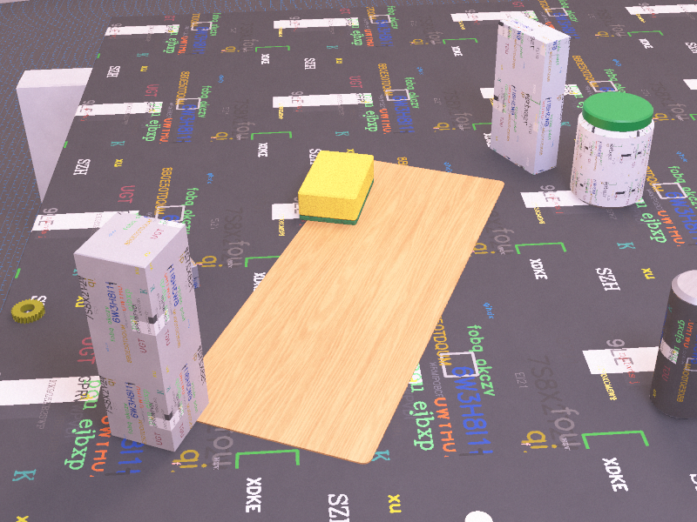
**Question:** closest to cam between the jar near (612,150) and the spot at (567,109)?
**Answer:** jar near (612,150)

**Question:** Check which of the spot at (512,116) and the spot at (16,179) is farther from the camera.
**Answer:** spot at (16,179)

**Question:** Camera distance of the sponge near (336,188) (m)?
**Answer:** 1.19

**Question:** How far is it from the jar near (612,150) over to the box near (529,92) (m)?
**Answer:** 0.14

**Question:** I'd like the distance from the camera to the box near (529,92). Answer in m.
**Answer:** 1.24

